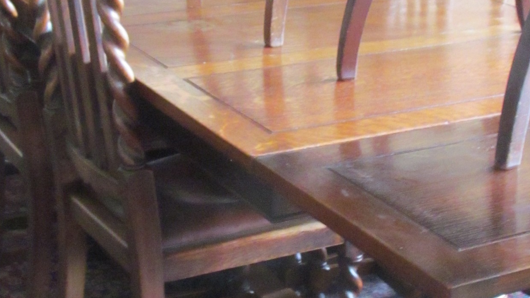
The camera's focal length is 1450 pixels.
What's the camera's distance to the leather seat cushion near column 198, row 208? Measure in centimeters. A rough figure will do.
272 centimeters
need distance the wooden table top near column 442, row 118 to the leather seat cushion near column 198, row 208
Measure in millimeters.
509 millimeters
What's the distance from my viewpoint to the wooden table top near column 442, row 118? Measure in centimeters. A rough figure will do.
252 centimeters
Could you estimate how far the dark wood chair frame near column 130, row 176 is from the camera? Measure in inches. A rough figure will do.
101 inches
